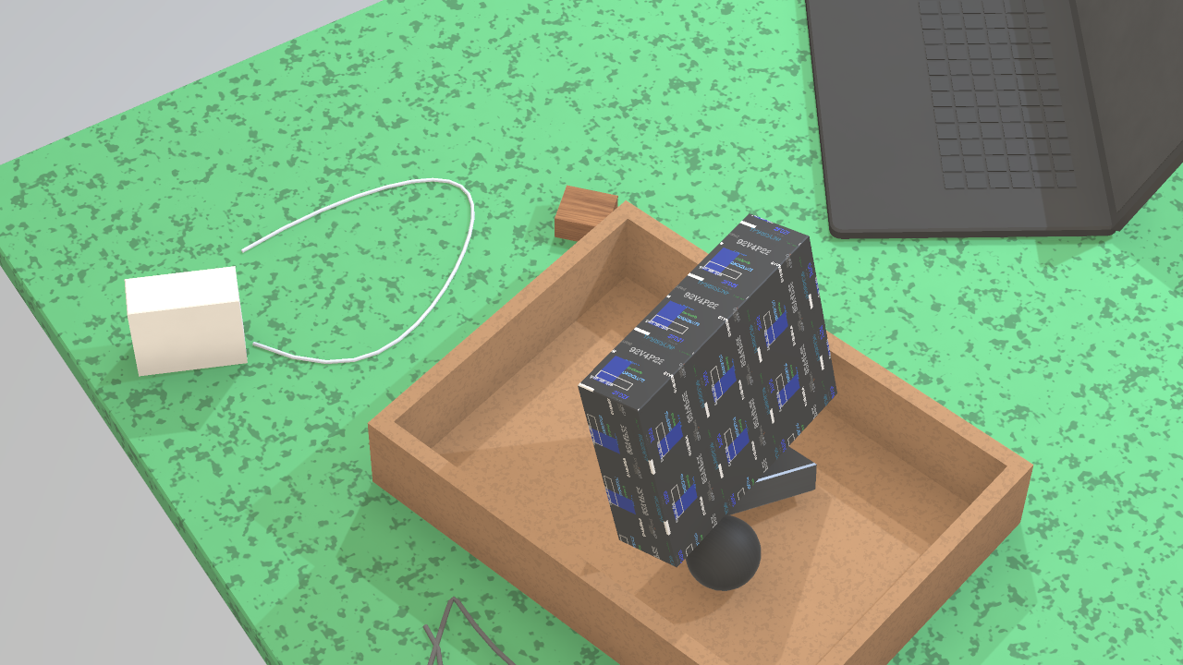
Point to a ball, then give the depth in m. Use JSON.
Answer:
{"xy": [725, 555], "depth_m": 2.016}

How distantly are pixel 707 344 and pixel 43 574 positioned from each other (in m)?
1.269

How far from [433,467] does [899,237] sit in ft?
1.578

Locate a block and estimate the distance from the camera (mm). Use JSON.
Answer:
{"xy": [581, 211], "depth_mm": 2267}

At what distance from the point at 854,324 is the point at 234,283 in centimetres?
50.1

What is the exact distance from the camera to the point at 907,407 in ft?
6.848

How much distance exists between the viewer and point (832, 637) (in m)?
2.032

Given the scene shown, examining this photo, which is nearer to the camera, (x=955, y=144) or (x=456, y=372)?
(x=456, y=372)

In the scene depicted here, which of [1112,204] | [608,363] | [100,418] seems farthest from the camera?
[100,418]

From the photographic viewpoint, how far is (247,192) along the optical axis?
2308mm

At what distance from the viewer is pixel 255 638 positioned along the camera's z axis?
204.3 cm

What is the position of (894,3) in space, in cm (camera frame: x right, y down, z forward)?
(27.0, -29.4, 244.3)

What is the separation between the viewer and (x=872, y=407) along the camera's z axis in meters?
2.119

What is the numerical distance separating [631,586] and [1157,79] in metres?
0.631

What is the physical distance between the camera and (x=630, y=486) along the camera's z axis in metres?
1.966

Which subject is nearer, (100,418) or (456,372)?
(456,372)

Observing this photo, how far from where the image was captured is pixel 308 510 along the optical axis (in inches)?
82.79

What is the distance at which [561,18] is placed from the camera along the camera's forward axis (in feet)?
8.016

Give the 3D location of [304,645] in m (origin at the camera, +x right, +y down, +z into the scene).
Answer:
(-0.212, 0.231, 2.026)
